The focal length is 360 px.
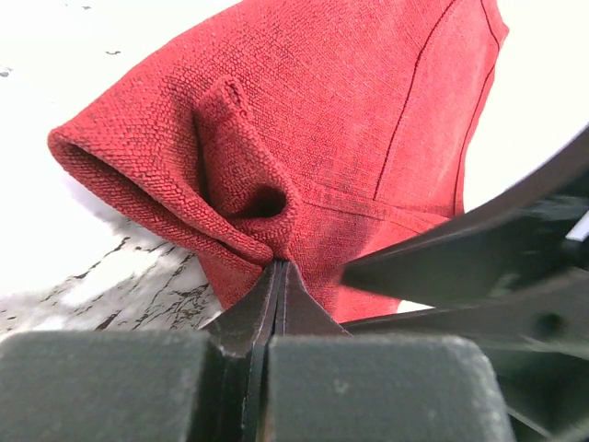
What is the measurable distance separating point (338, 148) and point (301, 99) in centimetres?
3.4

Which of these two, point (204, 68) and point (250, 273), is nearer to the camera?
point (204, 68)

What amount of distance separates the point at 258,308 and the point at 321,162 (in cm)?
8.0

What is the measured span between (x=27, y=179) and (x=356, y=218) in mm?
142

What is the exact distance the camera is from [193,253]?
12.4cm

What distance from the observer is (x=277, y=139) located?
5.14 inches

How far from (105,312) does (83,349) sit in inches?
3.21

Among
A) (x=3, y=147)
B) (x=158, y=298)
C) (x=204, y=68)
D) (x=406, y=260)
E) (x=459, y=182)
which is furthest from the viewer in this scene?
(x=459, y=182)

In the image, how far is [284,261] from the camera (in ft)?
0.462

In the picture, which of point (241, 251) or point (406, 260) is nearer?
point (241, 251)

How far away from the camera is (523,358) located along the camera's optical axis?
11.1 centimetres

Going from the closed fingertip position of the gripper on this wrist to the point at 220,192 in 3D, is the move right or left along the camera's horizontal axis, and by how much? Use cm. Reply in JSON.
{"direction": "left", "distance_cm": 1.8}

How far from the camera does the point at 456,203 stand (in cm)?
32.5

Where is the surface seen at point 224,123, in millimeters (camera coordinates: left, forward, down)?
(21, 103, -29)

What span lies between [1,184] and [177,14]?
0.197 ft

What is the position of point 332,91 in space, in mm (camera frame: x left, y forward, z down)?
(-15, 148, -55)

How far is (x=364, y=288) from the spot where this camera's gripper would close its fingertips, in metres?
0.046

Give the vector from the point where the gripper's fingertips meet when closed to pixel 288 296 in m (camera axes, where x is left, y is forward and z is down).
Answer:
(-0.004, -0.045, 0.002)

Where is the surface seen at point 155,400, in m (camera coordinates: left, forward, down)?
(0.012, 0.030, 0.015)

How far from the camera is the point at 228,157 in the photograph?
10.8cm

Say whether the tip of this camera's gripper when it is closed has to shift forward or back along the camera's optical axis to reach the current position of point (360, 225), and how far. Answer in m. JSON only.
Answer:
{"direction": "forward", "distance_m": 0.043}

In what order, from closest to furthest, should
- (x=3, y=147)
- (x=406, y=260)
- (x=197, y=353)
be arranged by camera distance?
(x=197, y=353), (x=3, y=147), (x=406, y=260)

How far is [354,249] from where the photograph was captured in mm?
194

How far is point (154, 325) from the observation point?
0.119m

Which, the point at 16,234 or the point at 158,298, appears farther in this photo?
the point at 158,298

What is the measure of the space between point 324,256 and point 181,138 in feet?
0.314

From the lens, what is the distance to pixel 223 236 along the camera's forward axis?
11.0 cm
